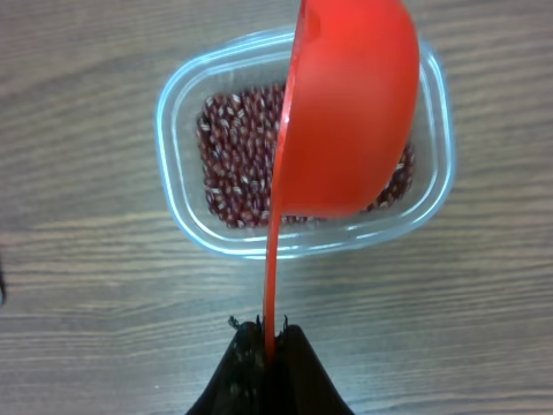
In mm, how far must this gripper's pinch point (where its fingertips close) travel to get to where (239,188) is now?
156

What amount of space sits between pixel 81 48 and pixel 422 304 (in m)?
0.319

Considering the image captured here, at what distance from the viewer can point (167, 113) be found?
0.205 metres

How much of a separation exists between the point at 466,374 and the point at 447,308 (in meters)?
0.053

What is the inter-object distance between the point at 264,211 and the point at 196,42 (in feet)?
0.452

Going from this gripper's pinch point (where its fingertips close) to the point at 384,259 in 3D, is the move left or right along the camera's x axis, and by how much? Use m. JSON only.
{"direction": "right", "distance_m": 0.079}

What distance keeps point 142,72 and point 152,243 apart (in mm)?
129

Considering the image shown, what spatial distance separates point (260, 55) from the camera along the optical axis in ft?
0.661

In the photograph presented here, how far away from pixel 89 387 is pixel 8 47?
276mm

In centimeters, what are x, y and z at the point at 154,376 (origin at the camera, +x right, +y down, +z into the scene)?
(-9.8, 13.6, 30.2)

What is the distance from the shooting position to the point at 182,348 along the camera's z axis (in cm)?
29.7

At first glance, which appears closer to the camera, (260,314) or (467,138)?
(467,138)

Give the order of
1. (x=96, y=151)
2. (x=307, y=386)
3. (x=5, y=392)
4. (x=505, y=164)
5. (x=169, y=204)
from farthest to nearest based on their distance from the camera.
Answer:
(x=5, y=392)
(x=96, y=151)
(x=505, y=164)
(x=169, y=204)
(x=307, y=386)

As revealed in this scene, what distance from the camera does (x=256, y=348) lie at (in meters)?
0.077

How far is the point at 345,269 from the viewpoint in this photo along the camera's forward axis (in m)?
0.279

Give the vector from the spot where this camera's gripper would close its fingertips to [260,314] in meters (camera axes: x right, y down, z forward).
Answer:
(-0.013, 0.048, 0.193)

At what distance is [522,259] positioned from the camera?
0.266 m

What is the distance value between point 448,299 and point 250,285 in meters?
0.148

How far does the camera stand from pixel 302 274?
0.926 ft

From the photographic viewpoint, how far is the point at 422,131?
0.212 m

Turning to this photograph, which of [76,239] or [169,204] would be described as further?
[76,239]

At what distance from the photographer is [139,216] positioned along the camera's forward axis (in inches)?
11.37

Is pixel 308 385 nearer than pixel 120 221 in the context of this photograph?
Yes

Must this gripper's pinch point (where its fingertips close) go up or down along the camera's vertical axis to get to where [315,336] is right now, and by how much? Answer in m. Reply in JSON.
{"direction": "down", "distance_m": 0.064}

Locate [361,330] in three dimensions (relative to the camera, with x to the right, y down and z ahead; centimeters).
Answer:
(6.4, 9.3, 28.3)

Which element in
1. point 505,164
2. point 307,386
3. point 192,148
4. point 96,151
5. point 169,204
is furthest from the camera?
point 96,151

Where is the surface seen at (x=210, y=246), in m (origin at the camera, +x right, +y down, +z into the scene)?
(-0.037, 0.021, 0.209)
